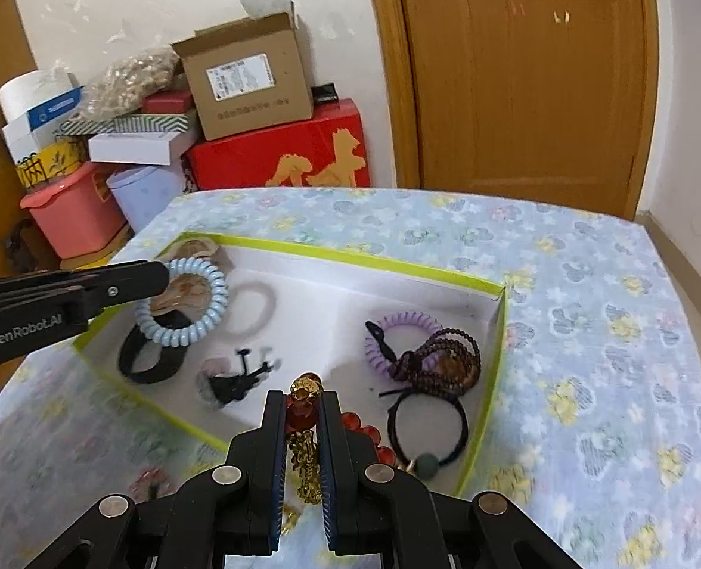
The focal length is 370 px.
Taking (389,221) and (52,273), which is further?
(389,221)

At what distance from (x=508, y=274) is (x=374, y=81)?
748mm

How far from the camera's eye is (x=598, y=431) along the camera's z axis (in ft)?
0.542

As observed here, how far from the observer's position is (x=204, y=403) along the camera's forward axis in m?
0.210

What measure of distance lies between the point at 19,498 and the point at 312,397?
9.94 inches

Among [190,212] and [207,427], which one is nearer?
[207,427]

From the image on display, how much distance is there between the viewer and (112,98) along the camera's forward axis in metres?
0.562

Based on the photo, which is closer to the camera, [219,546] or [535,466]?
[219,546]

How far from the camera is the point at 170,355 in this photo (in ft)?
0.731

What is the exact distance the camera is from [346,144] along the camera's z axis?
0.772 m

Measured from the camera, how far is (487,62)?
2.460 ft

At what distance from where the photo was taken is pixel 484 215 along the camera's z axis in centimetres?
33.3

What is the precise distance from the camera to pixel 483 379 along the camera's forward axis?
0.197 meters

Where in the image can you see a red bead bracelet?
(300, 419)

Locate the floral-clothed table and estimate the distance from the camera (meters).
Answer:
[599,329], 0.218 meters

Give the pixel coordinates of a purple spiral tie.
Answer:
(395,335)

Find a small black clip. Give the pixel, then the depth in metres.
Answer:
[236, 382], 0.202 metres

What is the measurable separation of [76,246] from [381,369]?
34.46 inches

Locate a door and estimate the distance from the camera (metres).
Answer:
(521, 53), 0.726 metres

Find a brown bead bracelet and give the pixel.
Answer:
(448,363)

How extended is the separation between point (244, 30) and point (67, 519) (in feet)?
2.567

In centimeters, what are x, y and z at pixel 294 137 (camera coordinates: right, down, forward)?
(-11.4, -32.0, 74.5)

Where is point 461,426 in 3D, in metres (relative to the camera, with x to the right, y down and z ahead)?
(0.062, 0.075, 0.182)
